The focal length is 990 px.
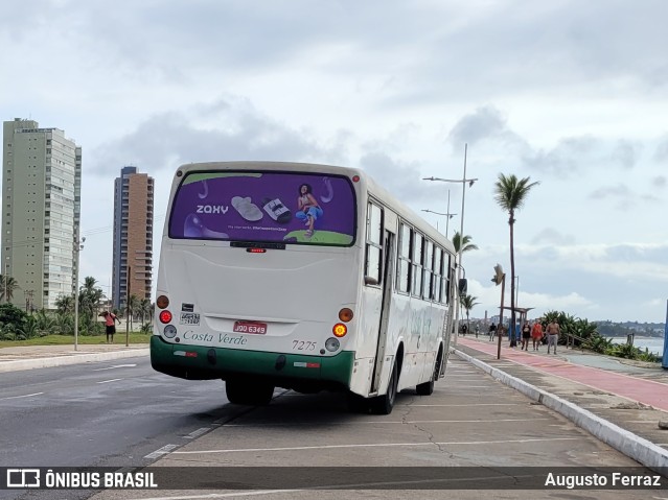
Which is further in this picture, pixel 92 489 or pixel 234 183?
pixel 234 183

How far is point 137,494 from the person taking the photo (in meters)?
7.80

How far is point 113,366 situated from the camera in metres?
28.9

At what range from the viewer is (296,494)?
8101mm

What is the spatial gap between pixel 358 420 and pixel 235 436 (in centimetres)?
311

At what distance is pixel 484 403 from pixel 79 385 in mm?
8049

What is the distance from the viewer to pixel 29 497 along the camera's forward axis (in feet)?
24.9

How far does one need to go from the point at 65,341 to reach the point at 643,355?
28949 millimetres

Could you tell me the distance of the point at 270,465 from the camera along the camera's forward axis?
9672 millimetres

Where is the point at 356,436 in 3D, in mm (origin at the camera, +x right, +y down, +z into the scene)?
(289, 2355, 12399)

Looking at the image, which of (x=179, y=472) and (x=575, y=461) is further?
(x=575, y=461)

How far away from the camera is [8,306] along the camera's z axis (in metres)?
65.4

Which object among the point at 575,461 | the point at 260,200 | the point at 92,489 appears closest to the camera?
the point at 92,489

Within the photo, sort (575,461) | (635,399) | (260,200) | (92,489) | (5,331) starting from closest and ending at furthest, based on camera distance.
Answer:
(92,489) → (575,461) → (260,200) → (635,399) → (5,331)

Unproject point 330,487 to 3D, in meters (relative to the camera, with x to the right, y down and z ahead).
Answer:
(-0.03, 2.05, 8.48)

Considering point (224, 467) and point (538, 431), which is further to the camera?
point (538, 431)

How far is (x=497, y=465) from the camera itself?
34.0 feet

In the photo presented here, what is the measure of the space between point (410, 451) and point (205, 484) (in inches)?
135

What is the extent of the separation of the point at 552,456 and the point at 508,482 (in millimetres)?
2302

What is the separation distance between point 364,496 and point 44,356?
25.8 metres

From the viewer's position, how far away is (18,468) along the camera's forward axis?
29.1 ft

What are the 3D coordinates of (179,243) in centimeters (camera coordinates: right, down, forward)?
(-207, -8, 1319)

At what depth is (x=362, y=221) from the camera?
501 inches
